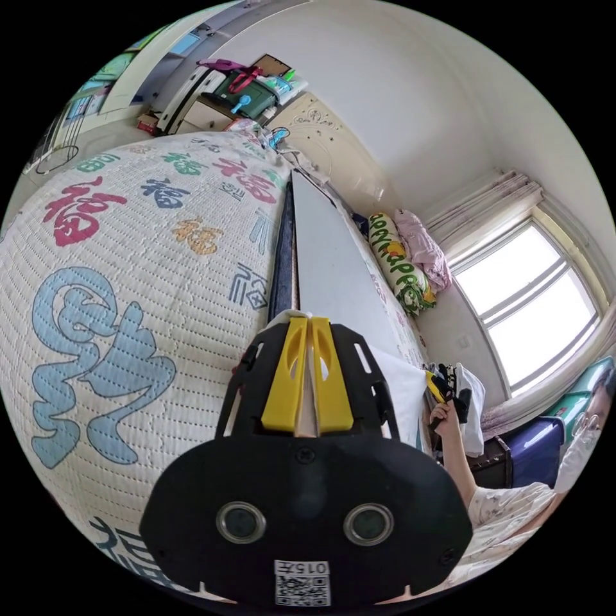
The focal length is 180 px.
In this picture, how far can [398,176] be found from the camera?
178.1 cm

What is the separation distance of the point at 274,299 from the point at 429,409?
101.6 cm

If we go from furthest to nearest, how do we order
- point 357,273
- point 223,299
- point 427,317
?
point 427,317 > point 357,273 > point 223,299

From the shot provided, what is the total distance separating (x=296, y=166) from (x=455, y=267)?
2.242 metres

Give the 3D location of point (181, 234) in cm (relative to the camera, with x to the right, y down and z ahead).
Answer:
(-19.6, -12.3, 21.9)

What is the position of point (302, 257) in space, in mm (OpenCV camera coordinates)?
(-17, -142, 438)

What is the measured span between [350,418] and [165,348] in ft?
0.627

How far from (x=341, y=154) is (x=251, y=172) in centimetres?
176.8

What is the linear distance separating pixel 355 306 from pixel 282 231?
30.4cm

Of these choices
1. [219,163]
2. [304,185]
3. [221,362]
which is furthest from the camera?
[304,185]

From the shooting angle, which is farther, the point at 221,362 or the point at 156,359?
the point at 221,362

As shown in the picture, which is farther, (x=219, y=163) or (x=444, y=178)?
(x=444, y=178)

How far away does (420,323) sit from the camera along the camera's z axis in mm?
1833

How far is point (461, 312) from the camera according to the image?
1.502m

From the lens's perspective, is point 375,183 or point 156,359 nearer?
point 156,359

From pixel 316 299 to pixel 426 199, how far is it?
2.867 meters

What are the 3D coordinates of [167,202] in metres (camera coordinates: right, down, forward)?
(-0.245, -0.193, 0.215)

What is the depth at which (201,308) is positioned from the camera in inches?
8.09

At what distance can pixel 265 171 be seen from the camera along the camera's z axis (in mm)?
648

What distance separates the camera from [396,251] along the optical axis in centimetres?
159.3

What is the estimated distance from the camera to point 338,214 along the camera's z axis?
1.273 metres

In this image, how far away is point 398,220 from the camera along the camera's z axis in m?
1.792

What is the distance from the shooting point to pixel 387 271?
5.228ft
